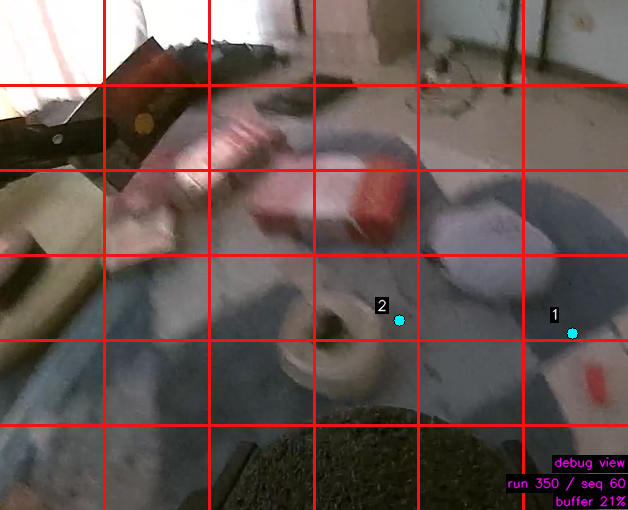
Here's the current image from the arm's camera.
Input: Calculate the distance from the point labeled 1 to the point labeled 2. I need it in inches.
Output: Approximately 3.1 inches.
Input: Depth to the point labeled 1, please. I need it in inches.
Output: Approximately 6.4 inches.
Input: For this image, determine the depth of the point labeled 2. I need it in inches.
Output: Approximately 7.4 inches.
